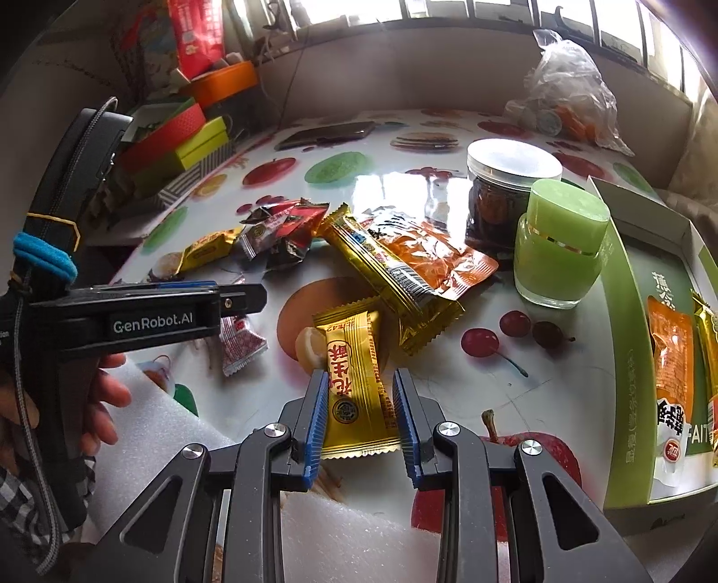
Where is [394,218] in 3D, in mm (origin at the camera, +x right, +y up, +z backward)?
(28, 68, -208)

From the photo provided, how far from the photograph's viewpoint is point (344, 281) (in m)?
0.182

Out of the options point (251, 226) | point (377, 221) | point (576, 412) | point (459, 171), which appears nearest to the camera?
point (576, 412)

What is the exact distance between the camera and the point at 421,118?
40.8 cm

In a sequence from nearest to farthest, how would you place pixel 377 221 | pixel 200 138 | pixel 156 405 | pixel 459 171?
pixel 156 405 < pixel 377 221 < pixel 459 171 < pixel 200 138

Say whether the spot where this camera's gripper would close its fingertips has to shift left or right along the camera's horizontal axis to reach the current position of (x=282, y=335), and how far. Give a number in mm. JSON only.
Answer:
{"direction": "left", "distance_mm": 48}

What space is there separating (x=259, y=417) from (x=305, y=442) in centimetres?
7.4

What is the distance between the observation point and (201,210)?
0.324 metres

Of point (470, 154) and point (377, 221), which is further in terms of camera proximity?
point (377, 221)

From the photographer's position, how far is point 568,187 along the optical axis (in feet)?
0.360

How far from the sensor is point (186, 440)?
0.127 m

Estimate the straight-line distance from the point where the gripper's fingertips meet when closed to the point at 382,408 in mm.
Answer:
23

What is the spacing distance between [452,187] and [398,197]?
5.4 centimetres

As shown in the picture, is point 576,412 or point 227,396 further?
point 227,396

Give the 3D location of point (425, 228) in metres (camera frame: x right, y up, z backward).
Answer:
(0.050, 0.057, -0.196)

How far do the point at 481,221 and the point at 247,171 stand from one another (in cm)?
36.5

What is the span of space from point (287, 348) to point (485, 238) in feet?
0.511

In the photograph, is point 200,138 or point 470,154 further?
point 200,138

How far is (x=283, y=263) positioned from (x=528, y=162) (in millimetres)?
186

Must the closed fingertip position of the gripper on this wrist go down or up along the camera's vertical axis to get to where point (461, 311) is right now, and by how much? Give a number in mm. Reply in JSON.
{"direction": "up", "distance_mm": 33}

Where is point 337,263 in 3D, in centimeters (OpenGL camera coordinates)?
(-1.5, 3.0, -19.3)

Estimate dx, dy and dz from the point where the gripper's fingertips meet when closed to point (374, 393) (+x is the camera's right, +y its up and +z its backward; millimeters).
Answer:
(6, -1, 17)

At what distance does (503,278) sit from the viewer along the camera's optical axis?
0.158m

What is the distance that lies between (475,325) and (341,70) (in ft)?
2.076

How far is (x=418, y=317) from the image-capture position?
135 mm

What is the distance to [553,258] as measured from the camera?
11.3cm

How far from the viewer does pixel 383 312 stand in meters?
0.151
